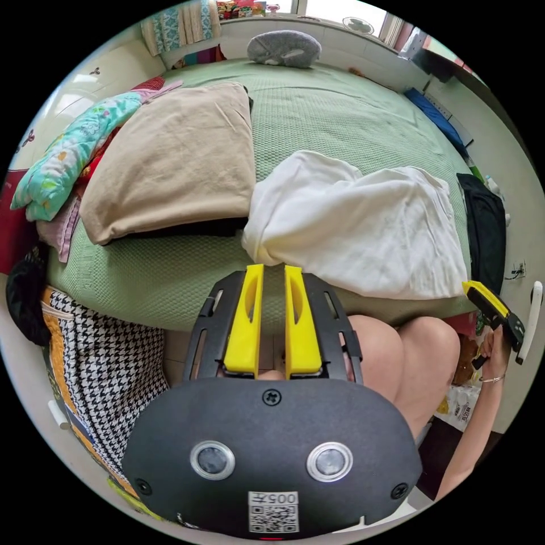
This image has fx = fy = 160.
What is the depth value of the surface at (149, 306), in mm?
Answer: 196 millimetres
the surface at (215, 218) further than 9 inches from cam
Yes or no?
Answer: No
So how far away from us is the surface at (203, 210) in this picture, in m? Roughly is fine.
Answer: 0.15 metres
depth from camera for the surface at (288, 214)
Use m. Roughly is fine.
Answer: 0.17 metres
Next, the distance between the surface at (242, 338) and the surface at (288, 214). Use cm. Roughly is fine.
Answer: 15 centimetres
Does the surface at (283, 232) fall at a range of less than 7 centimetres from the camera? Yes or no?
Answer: No
